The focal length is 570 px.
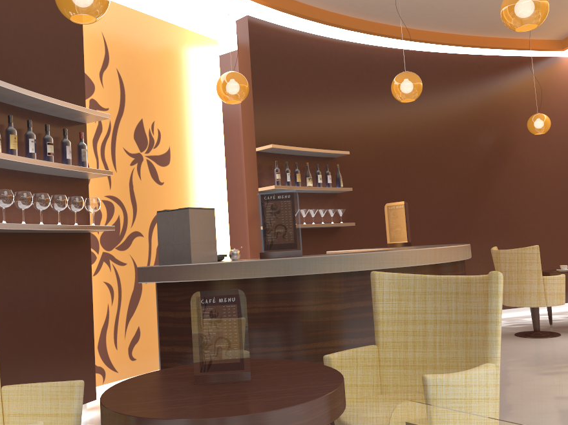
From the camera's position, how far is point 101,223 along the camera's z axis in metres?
5.47

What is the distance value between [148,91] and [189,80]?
662 mm

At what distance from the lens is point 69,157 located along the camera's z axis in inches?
161

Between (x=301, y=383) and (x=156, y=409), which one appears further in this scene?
(x=301, y=383)

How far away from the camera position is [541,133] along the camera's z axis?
26.2ft

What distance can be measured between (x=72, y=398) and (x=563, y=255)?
313 inches

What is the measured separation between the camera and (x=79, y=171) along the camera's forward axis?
407cm

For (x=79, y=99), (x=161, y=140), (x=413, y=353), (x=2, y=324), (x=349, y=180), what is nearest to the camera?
(x=413, y=353)

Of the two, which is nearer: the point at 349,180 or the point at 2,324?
the point at 2,324

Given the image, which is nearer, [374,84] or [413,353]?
[413,353]

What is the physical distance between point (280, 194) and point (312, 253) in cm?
335

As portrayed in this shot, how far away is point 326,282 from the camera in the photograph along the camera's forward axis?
3279 millimetres

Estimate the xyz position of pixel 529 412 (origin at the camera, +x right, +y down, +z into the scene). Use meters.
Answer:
(1.58, 1.29, 3.76)

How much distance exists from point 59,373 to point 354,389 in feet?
7.98

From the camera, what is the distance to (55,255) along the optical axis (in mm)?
4104

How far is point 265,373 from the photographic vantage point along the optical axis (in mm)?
2219

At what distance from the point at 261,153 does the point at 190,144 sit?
0.86 m

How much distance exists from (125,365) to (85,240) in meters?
1.72

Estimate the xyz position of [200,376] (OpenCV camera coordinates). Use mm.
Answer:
(-307, 606, 2119)

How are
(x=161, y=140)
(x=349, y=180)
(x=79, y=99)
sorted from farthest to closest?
(x=349, y=180), (x=161, y=140), (x=79, y=99)

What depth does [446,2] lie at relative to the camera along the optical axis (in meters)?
6.95

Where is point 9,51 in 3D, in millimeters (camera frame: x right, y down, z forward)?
(-1873, -1102, 3842)

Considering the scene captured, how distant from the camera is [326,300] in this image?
3272mm
